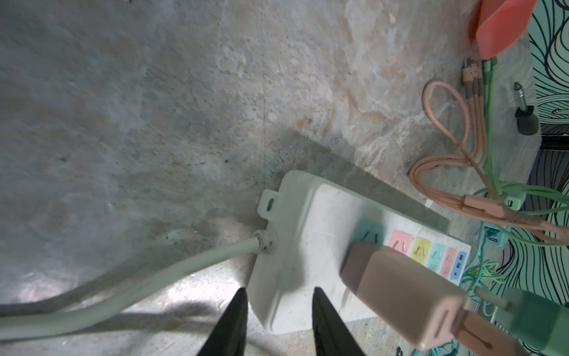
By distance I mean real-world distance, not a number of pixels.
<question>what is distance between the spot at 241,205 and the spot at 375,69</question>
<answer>13.3 cm</answer>
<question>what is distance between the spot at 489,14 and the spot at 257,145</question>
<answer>26.7 cm</answer>
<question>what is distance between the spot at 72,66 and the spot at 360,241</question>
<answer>14.3 cm</answer>
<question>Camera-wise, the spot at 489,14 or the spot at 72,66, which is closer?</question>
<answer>the spot at 72,66</answer>
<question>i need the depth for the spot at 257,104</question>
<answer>10.4 cm</answer>
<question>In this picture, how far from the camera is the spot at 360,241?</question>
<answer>11.4 cm</answer>
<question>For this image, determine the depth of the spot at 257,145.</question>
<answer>10.8 cm</answer>
